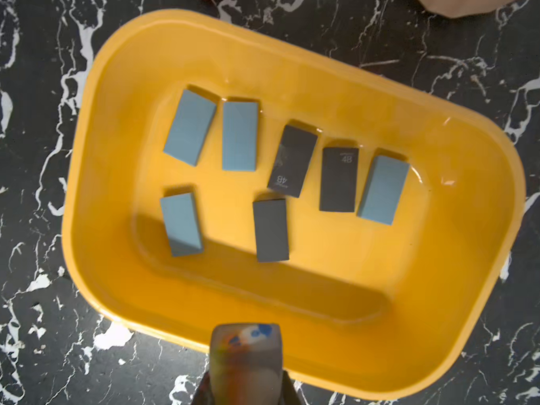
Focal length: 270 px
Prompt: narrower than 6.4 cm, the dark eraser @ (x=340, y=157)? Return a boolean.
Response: True

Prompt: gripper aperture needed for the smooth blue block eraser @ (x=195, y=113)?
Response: Probably around 2.5 cm.

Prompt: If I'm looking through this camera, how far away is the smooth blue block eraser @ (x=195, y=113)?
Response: I'd say 18.9 cm.

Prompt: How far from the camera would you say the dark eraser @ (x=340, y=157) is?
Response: Looks like 19.5 cm.

